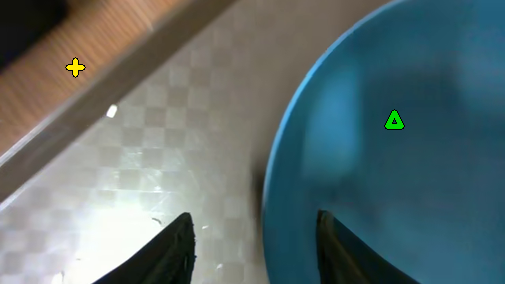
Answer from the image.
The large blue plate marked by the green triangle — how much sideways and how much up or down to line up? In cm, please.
8.3 cm right, then 2.2 cm up
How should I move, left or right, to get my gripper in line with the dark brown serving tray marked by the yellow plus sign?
left
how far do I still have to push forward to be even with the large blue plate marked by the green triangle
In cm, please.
6.7 cm
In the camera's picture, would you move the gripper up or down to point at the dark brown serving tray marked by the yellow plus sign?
up
